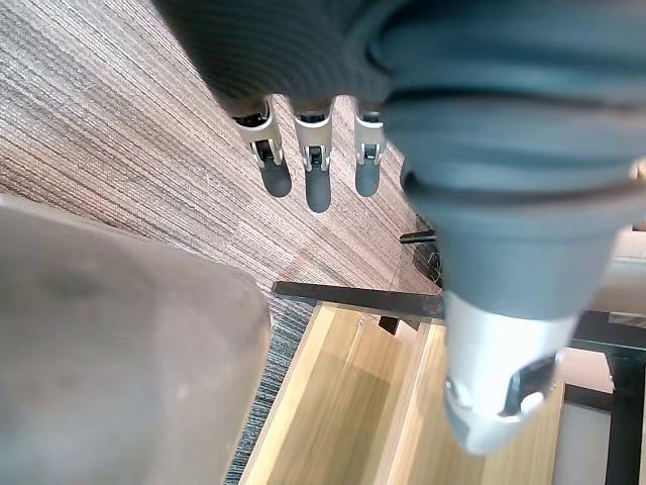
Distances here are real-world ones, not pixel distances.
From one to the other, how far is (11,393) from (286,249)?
15.31 inches

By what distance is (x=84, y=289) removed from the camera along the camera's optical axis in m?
0.16

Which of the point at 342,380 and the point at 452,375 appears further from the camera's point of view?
the point at 342,380

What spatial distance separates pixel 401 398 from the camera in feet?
0.94

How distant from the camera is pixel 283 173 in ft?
0.53

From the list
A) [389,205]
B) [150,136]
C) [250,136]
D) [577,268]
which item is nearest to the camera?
[577,268]

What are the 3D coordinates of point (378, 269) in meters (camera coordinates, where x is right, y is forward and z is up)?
(0.101, 0.661, -0.041)

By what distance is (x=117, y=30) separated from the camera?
0.35 metres

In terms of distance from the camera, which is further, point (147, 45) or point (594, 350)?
point (147, 45)

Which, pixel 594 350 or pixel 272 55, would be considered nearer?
pixel 272 55

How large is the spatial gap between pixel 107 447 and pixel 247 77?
0.17 meters

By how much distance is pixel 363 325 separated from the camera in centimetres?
47.1

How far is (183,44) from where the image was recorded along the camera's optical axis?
0.06 meters

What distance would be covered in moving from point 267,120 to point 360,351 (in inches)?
15.96

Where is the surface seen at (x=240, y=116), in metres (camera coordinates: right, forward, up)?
(-0.029, 0.098, 0.043)

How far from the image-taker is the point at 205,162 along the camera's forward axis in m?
0.42

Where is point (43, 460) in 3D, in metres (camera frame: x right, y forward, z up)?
(-0.117, 0.121, -0.085)

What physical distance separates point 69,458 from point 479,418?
16.5 cm

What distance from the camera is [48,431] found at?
0.407 feet

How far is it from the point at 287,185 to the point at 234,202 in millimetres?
304

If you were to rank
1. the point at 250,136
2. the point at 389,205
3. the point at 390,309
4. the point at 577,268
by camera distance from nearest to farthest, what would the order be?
1. the point at 577,268
2. the point at 250,136
3. the point at 390,309
4. the point at 389,205

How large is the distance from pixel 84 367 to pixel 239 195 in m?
0.34

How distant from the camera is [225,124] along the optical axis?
1.435ft
